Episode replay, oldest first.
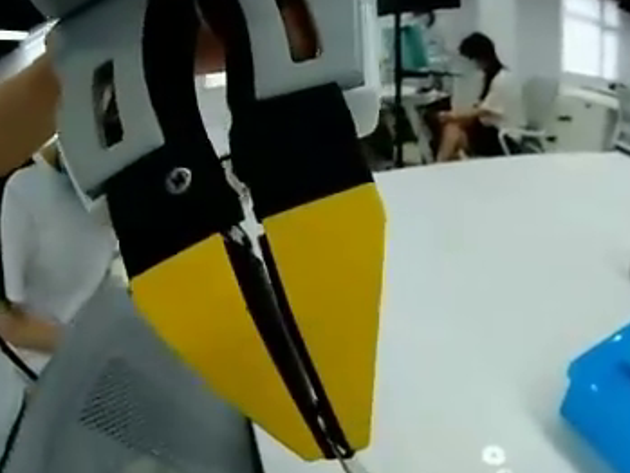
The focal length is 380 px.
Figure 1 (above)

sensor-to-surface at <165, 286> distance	0.068 m.
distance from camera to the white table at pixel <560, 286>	0.391 m.
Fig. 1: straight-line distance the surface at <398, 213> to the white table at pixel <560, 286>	0.292 m.
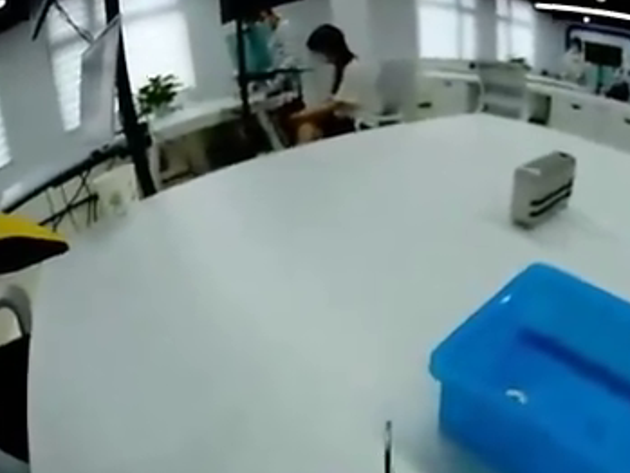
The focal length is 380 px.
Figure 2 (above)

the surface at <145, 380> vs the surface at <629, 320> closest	The surface at <629, 320>.
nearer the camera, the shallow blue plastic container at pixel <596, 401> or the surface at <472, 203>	The shallow blue plastic container at pixel <596, 401>.
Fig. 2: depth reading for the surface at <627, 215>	0.384 m.
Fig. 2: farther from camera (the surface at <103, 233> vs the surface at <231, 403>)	The surface at <103, 233>.
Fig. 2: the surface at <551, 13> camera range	4.724 m.
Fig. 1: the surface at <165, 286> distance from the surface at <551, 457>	0.292 m.
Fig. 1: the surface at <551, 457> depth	0.210 m.
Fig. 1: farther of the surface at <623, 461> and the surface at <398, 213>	The surface at <398, 213>.
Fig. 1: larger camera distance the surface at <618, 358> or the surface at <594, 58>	The surface at <594, 58>.
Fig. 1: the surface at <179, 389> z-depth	0.275 m.
